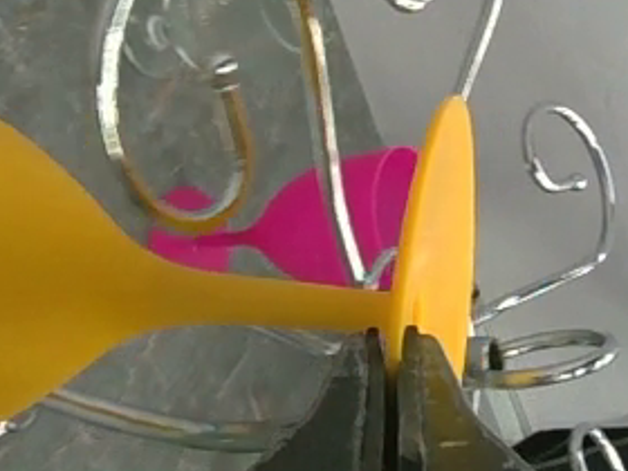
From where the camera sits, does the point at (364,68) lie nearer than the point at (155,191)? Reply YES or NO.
NO

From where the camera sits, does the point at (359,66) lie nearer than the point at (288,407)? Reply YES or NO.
NO

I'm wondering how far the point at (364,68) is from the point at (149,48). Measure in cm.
29 centimeters

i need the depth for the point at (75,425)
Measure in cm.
56 centimeters

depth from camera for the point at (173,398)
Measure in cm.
62 centimeters

